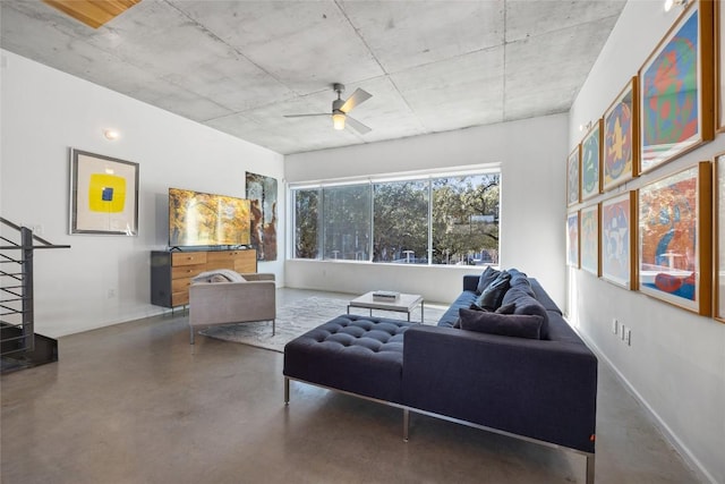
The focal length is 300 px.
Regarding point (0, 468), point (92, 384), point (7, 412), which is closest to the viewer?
point (0, 468)

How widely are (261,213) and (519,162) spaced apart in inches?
191

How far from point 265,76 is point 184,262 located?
2.68 metres

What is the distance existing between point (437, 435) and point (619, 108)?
2833 millimetres

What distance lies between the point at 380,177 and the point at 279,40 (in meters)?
3.35

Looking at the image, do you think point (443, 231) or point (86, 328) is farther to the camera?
point (443, 231)

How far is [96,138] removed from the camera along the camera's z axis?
3.79 meters

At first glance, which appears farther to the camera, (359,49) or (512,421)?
(359,49)

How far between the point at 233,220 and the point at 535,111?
5099mm

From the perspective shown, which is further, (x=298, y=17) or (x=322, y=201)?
(x=322, y=201)

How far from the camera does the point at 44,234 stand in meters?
3.37

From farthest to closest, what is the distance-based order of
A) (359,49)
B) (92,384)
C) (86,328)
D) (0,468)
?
(86,328)
(359,49)
(92,384)
(0,468)

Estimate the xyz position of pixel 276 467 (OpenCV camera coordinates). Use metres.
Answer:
(-0.43, 1.15, 1.55)

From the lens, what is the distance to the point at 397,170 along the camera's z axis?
5742 mm

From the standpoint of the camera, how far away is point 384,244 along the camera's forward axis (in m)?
6.00

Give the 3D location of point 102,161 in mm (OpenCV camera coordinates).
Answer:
(-3251, -1006, 3812)

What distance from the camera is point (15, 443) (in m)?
1.71

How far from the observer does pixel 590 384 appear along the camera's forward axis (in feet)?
4.54

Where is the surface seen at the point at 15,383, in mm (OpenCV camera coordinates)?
(-2703, 1102, 2373)

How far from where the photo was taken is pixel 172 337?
3531mm

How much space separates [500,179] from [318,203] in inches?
145

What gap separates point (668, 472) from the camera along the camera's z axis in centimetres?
152

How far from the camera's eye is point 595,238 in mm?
3029
